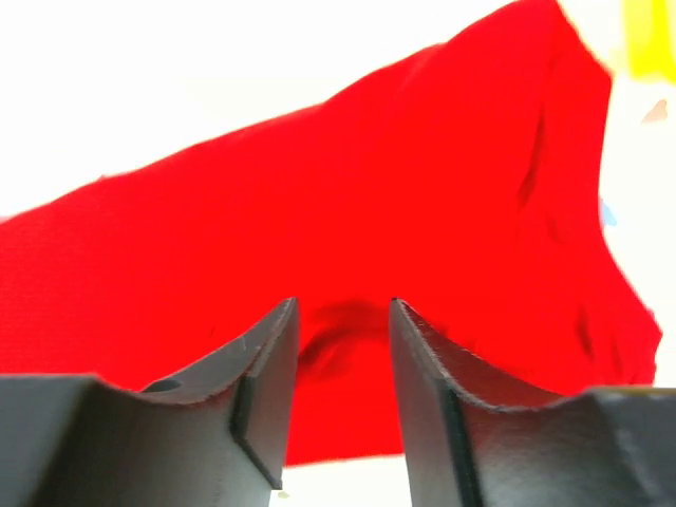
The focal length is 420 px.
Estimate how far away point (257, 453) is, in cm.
8.1
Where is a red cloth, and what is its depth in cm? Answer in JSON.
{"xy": [437, 187], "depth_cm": 22.3}
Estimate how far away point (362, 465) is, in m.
0.266
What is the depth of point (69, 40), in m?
0.244
